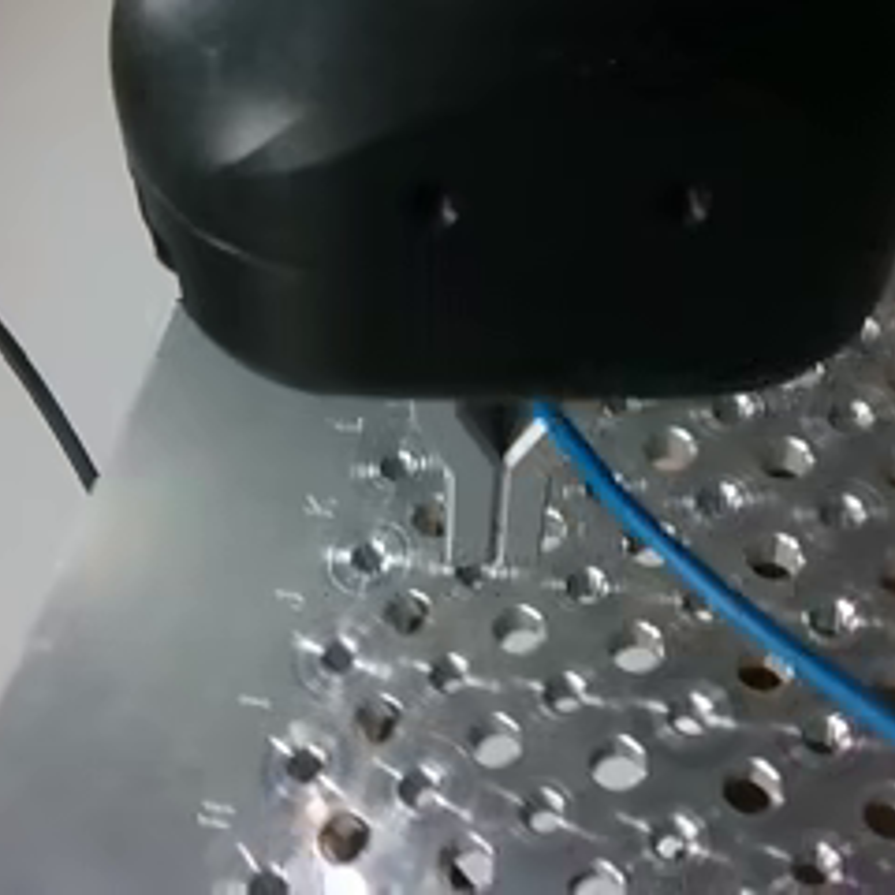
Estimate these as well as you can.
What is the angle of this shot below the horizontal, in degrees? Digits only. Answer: 56
